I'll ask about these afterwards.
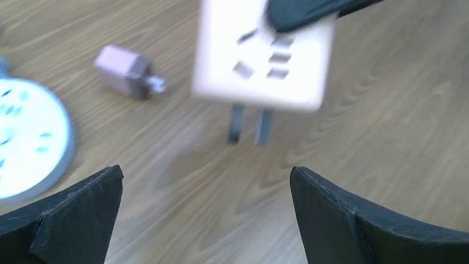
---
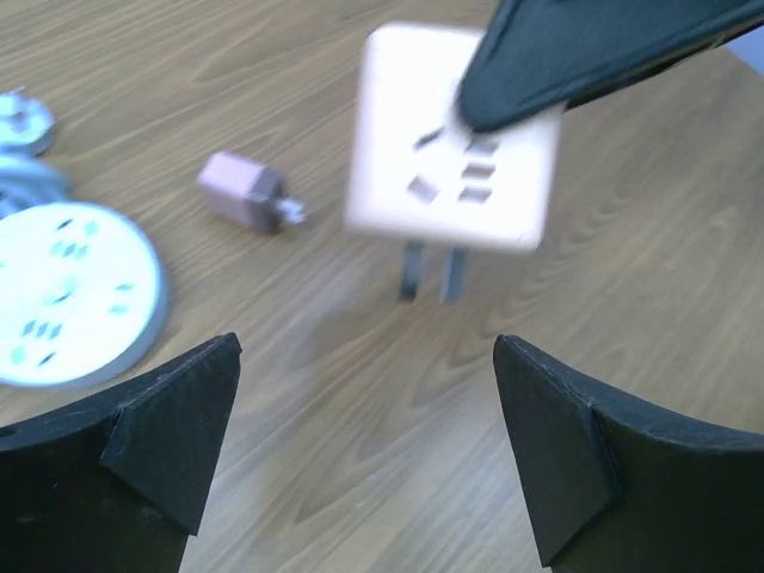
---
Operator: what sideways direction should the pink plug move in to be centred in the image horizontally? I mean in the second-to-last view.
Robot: right
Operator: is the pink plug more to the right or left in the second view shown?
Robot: left
